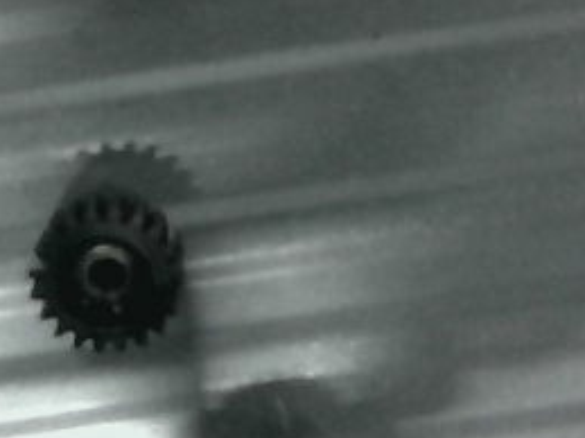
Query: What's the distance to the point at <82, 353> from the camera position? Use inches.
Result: That's 6.2 in.
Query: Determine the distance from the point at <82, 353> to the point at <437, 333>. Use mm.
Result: They're about 54 mm apart.
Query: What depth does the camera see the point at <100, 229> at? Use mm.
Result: 142 mm, roughly.
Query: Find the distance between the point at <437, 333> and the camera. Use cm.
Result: It's roughly 16.1 cm from the lens.
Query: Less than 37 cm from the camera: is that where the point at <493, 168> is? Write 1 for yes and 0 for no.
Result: 1
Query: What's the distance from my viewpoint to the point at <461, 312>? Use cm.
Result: I'd say 16.1 cm.
